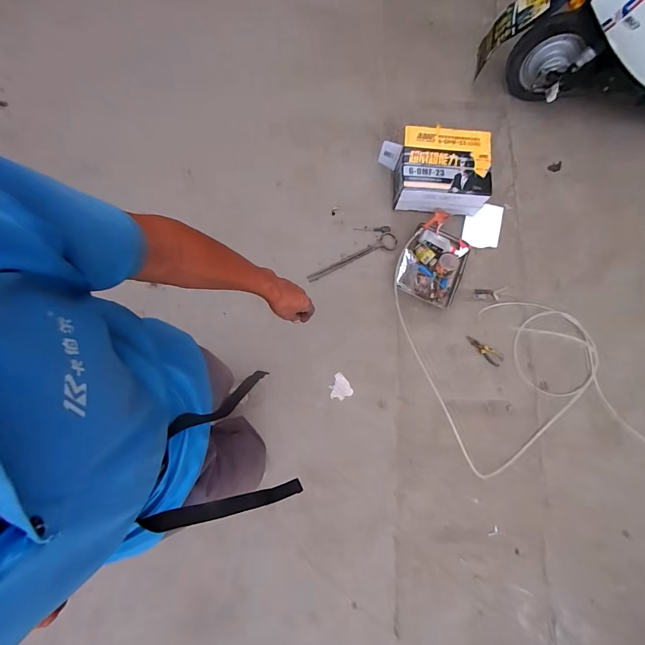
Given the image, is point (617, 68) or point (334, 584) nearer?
point (334, 584)

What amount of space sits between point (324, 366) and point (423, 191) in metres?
0.86

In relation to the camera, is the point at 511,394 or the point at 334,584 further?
the point at 511,394

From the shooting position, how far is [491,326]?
1587 millimetres

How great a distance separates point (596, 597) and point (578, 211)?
5.468 feet

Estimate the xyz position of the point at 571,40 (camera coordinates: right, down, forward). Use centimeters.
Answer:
(106.9, -121.4, 151.9)

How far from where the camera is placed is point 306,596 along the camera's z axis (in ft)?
4.39

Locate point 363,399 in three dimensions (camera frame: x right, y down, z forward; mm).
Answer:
(174, 323, 1499)

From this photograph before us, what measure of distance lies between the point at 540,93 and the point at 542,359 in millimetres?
1303

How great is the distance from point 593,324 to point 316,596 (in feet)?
5.39

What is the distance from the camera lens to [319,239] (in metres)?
1.62

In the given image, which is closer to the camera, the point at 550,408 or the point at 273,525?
the point at 273,525

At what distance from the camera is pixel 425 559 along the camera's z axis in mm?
1413

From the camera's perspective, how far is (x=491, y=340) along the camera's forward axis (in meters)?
1.58

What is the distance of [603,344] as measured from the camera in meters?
1.60

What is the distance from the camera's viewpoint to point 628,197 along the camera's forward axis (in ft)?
5.85

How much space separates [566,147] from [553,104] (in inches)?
8.39

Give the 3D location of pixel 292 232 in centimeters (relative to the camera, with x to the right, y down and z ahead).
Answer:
(-13.7, -41.4, 162.7)

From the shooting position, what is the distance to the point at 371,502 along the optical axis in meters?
1.43

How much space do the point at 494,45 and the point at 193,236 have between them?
6.103ft

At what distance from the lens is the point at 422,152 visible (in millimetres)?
1543
